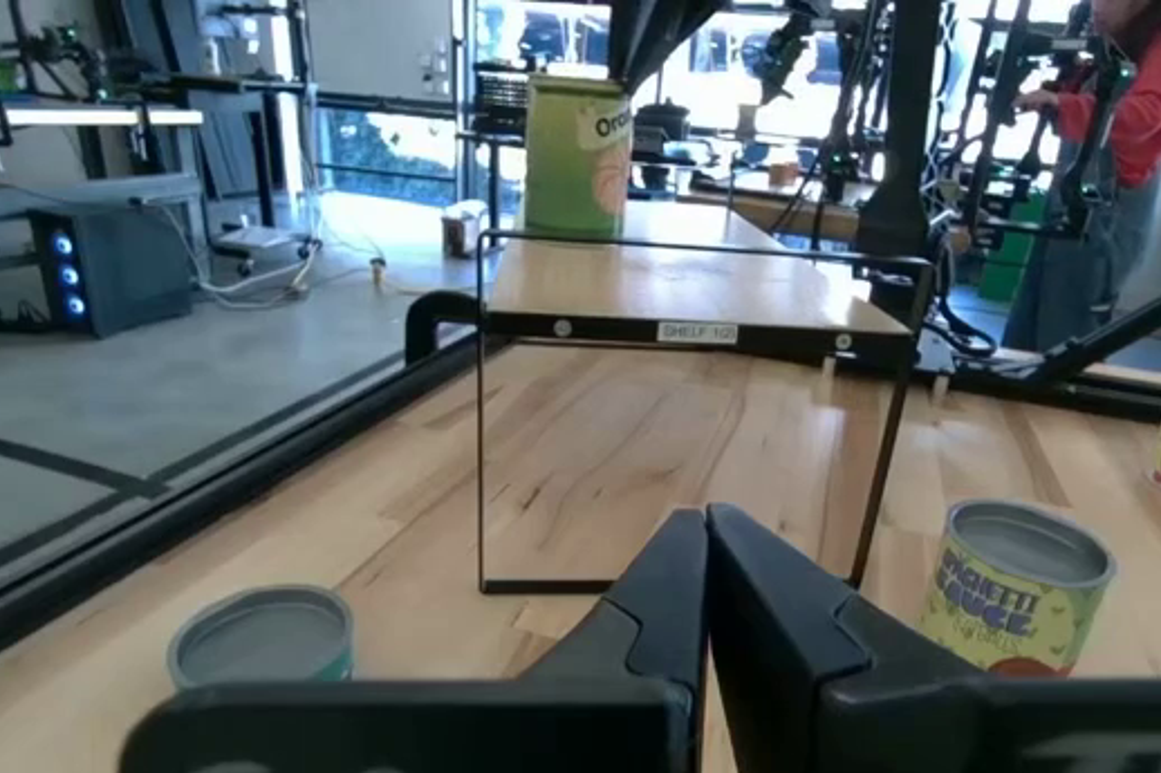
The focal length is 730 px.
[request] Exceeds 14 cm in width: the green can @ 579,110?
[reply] No.
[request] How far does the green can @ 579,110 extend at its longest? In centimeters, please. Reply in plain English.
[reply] 8.9 cm or so.
